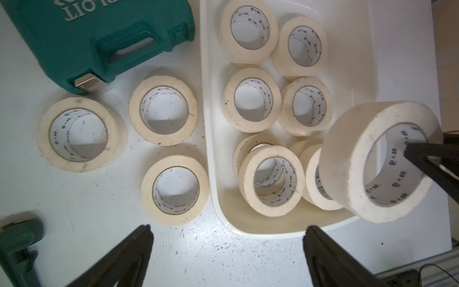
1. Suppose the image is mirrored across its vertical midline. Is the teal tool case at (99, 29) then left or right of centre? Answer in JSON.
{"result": "right"}
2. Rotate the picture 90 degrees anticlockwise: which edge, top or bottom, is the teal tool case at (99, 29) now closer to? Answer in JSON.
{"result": "bottom"}
